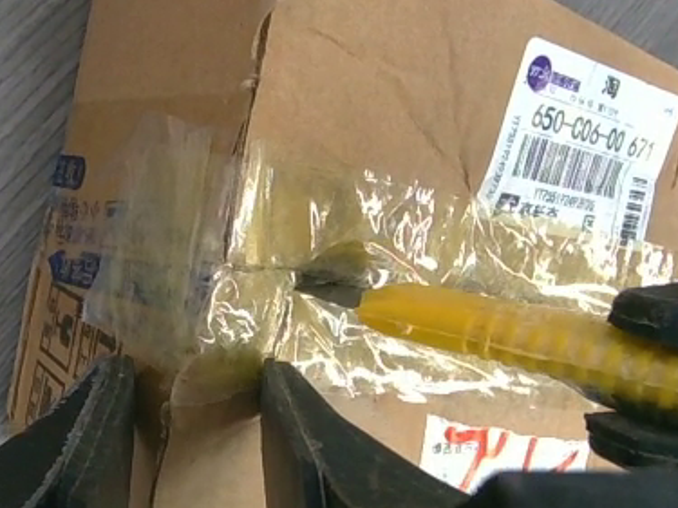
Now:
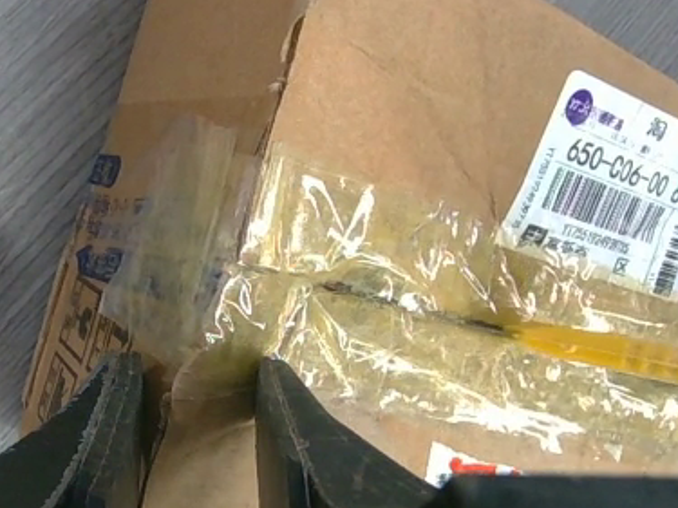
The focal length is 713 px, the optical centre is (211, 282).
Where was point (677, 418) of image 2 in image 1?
hidden
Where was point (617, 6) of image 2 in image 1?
out of view
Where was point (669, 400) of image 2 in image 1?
hidden
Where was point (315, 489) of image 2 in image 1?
on the gripper
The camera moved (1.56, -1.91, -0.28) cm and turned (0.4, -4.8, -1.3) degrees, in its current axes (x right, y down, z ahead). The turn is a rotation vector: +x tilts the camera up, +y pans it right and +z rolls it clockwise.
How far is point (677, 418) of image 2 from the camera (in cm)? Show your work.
Match in image 1: hidden, so can't triangulate
Depth by eye ≈ 20.0 cm
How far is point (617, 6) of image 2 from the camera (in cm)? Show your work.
Match in image 1: out of view, so can't triangulate
Depth by eye ≈ 29.6 cm
